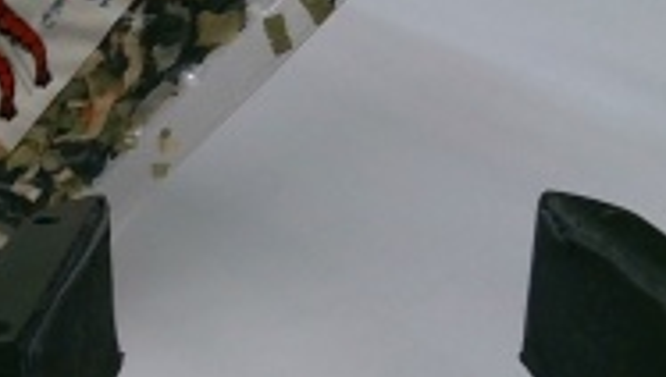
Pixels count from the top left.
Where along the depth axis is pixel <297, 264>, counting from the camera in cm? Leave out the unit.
28.5
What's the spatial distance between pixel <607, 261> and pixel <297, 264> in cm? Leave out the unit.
20.5
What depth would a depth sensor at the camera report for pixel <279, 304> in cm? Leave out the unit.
27.2
